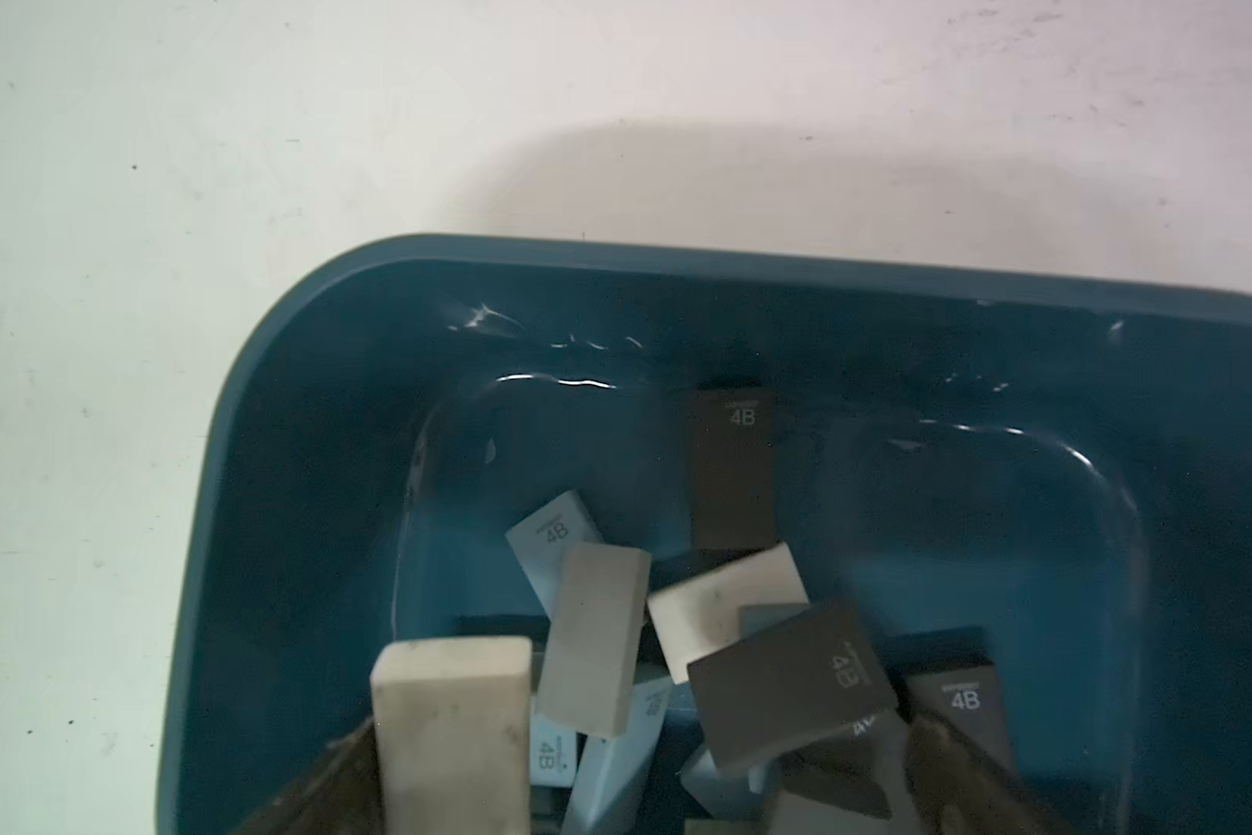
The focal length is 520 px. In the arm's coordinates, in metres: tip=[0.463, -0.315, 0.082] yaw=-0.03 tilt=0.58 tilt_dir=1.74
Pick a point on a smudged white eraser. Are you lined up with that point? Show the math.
Smudged white eraser: pixel (453, 765)
Going straight down, the gripper lands at: (678, 651)
Offset right in the image ≈ -0.031 m
Offset up in the image ≈ 0.002 m
Image right, in the arm's axes = (cos(yaw), sin(yaw)) = (cos(-0.03), sin(-0.03)) = (1.000, -0.030)
Image up, in the arm's axes = (-sin(yaw), cos(yaw)) = (0.030, 1.000)
Move = offset right × image right + offset up × image up = -0.031 × (1.000, -0.030) + 0.002 × (0.030, 1.000) = (-0.031, 0.003) m
New position = tip + move = (0.463, -0.315) + (-0.031, 0.003) = (0.432, -0.312) m
Length of the move = √((-0.031)² + 0.003²) = 0.031 m
Lined up (within 0.02 m)? 0.031 ≥ 0.02, so no
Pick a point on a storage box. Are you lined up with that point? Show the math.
Storage box: pixel (304, 327)
Going straight down, the gripper lands at: (678, 651)
Offset right in the image ≈ -0.081 m
Offset up in the image ≈ 0.079 m
Image right, in the arm's axes = (cos(yaw), sin(yaw)) = (cos(-0.03), sin(-0.03)) = (1.000, -0.030)
Image up, in the arm's axes = (-sin(yaw), cos(yaw)) = (0.030, 1.000)
Move = offset right × image right + offset up × image up = -0.081 × (1.000, -0.030) + 0.079 × (0.030, 1.000) = (-0.079, 0.081) m
New position = tip + move = (0.463, -0.315) + (-0.079, 0.081) = (0.384, -0.234) m
Length of the move = √((-0.079)² + 0.081²) = 0.113 m
Lined up (within 0.02 m)? 0.113 ≥ 0.02, so no
